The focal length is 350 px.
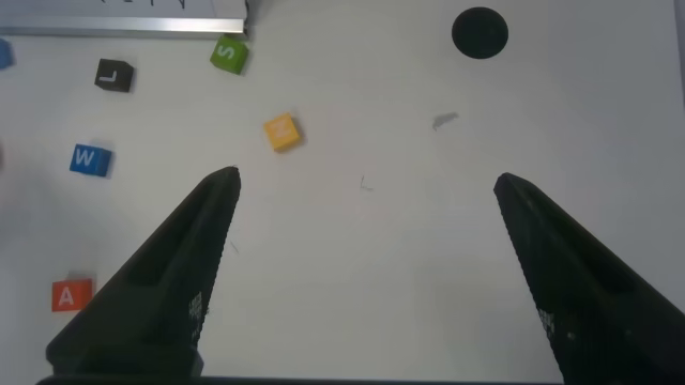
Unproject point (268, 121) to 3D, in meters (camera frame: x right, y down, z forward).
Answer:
(-0.075, -0.079, 0.366)

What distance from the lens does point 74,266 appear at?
35.9 cm

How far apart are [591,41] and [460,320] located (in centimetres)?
31.9

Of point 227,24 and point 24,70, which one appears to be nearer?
point 227,24

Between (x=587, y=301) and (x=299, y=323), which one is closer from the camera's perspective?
(x=587, y=301)

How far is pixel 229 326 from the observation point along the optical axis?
344 millimetres

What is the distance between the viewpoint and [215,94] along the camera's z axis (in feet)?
1.222

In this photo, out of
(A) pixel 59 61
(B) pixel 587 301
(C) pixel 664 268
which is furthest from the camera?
(A) pixel 59 61

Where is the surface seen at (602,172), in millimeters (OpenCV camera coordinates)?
(263, -24, 345)

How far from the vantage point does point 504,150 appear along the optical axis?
1.154ft

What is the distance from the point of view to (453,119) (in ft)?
1.173

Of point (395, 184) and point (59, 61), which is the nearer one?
point (395, 184)

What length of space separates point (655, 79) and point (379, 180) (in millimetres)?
302

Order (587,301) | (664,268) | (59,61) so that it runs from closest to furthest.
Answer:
(587,301), (664,268), (59,61)

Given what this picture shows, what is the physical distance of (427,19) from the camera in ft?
1.215

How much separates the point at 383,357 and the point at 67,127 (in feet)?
1.357

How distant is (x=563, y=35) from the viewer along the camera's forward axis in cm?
36.2

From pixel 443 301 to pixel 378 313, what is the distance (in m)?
0.065

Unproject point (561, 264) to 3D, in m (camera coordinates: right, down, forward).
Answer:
(0.055, 0.017, 0.086)

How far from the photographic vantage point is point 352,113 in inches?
14.29

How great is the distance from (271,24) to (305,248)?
24.6 cm

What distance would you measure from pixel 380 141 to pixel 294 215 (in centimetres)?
11.6

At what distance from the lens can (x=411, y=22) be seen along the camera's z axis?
37.1 cm
